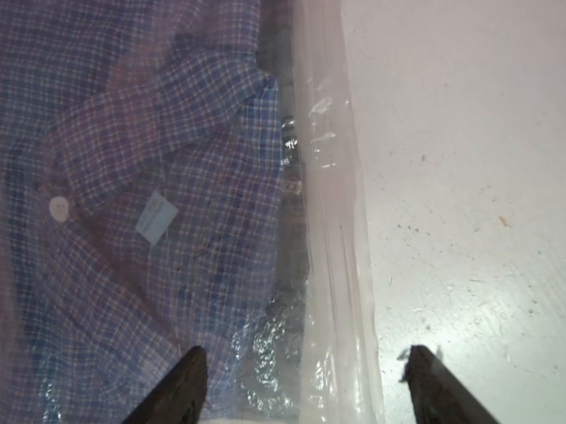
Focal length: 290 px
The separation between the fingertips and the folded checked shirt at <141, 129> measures 0.13 meters.
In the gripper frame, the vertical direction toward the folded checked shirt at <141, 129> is up.
